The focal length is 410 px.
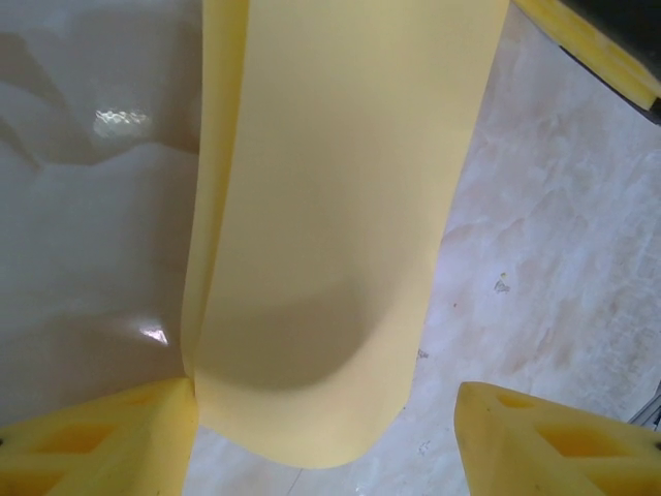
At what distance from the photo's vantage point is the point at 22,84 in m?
0.06

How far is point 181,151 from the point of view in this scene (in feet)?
0.27

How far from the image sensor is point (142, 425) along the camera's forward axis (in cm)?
6.9

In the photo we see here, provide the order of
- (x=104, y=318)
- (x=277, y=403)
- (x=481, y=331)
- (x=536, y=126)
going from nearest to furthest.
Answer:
(x=104, y=318) → (x=277, y=403) → (x=536, y=126) → (x=481, y=331)

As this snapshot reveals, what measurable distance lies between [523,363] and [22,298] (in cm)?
22.5

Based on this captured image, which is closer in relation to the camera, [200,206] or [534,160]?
[200,206]

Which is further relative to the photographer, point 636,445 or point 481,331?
point 481,331

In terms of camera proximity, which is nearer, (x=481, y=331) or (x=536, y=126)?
(x=536, y=126)

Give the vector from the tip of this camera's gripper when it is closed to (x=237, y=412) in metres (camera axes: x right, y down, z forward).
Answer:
(-0.022, 0.006, 0.007)

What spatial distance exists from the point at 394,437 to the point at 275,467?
0.06m

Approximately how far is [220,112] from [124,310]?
0.150 ft

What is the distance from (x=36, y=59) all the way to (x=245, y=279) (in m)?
0.06

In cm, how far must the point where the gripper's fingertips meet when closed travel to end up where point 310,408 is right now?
1.9

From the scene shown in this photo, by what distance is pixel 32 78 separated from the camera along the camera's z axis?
6.5cm

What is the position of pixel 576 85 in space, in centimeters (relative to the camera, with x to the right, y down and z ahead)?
(10.4, -6.8, 16.5)

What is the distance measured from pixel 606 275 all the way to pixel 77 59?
29.6 cm

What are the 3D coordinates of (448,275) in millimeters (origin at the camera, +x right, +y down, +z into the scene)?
(46, 9, 151)

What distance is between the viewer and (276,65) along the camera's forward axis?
85 mm

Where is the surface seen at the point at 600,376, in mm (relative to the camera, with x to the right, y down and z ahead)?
(222, 100, 322)

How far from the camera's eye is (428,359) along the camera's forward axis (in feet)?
0.53

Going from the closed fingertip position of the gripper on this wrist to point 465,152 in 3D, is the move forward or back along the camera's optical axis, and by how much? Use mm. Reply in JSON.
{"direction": "forward", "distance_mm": 40}

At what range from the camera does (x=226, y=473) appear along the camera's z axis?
115 mm

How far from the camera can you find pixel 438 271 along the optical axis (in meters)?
0.15

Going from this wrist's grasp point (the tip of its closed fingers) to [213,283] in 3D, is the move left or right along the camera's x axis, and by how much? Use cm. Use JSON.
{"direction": "left", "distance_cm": 2.6}

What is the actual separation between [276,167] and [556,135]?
0.14 m

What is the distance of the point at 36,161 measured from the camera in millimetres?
68

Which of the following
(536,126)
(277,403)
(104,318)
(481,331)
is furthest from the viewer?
(481,331)
